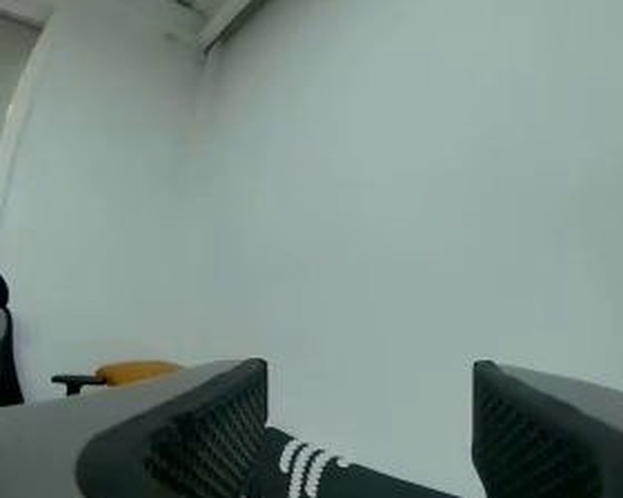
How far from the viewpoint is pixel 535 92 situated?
0.591 m

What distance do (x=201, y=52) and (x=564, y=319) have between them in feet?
8.050

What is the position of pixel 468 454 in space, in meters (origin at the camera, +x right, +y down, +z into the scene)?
(0.328, 0.469, 0.655)

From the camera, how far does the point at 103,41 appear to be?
1.644 meters

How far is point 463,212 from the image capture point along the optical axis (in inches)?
28.33

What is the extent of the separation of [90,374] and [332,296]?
4.552 feet

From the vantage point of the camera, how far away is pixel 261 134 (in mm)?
1452

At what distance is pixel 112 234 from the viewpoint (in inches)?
67.15

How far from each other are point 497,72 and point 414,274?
543 mm

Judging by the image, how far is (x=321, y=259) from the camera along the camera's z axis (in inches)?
42.18

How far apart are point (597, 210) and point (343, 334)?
0.716 metres

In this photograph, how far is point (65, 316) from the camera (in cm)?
152.9

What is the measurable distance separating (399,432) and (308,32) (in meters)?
1.521

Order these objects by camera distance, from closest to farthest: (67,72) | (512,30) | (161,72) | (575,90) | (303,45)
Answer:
(575,90), (512,30), (303,45), (67,72), (161,72)

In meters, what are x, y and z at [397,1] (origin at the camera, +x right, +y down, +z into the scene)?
(0.271, -0.842, 0.935)

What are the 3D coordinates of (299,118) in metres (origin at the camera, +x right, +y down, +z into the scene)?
(-0.056, -0.503, 1.256)

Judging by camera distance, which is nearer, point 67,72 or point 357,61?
point 357,61

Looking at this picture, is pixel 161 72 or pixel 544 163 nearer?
pixel 544 163

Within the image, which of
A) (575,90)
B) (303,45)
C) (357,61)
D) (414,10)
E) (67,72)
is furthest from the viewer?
(67,72)

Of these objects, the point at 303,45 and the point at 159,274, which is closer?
the point at 303,45

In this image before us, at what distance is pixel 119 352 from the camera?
5.485 feet

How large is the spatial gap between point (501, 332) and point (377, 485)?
20.03 inches

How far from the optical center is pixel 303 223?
1.156m
